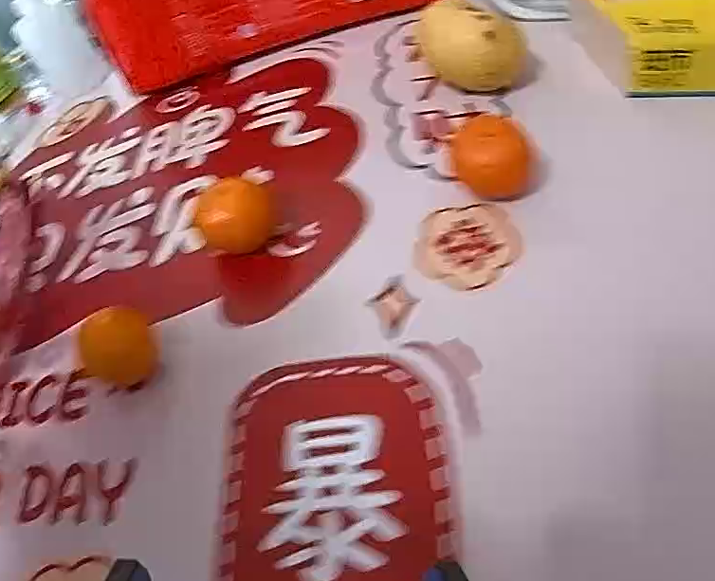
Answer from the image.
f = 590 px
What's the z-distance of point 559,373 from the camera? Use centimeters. Approx. 23.2 centimeters
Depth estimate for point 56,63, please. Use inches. Approx. 19.7 inches
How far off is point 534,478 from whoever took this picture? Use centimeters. Approx. 20.6 centimeters
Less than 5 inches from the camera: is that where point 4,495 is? No
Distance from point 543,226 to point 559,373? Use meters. Approx. 0.086 meters
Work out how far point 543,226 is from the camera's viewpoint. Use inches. Approx. 11.2 inches
